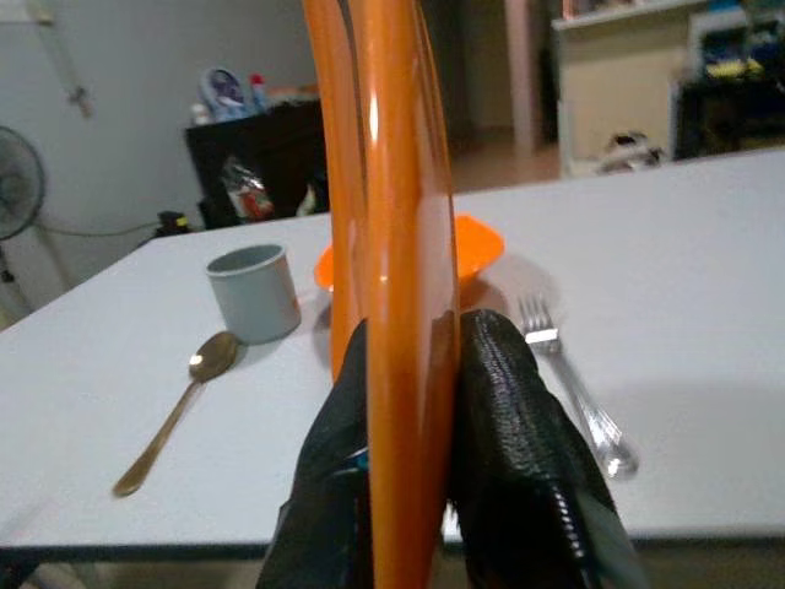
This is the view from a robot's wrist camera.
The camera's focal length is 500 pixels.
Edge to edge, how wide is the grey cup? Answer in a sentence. To fit around the grey cup, the fingers should spread 7.2 cm.
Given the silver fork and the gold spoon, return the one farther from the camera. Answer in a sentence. Of the silver fork and the gold spoon, the more distant from the viewpoint is the gold spoon.
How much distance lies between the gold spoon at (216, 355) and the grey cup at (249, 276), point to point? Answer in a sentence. Between the gold spoon at (216, 355) and the grey cup at (249, 276), the distance is 7.8 cm.
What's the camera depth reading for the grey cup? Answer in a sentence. The grey cup is at a depth of 45.4 cm.
